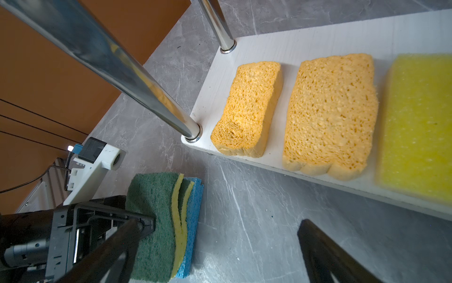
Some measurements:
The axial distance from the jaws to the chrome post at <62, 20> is 6.1 cm.
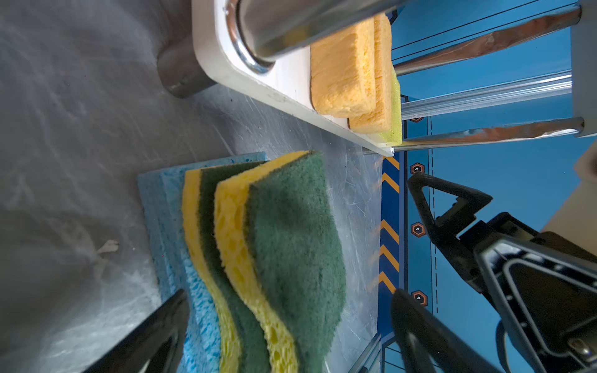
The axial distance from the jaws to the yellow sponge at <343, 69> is 8.0 cm.
